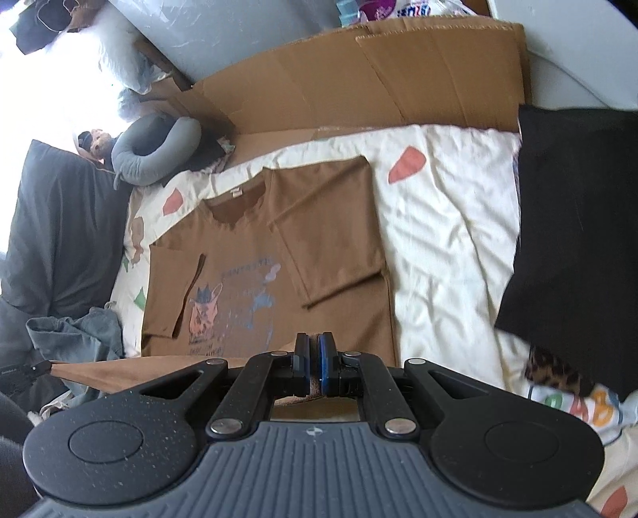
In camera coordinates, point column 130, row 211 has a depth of 76 centimeters.
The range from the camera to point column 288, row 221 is 51 centimeters.
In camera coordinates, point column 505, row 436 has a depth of 5 centimeters.
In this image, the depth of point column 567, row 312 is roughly 21 centimeters.
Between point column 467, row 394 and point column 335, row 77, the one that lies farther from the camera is point column 335, row 77.
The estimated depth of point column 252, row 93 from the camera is 60 centimeters.
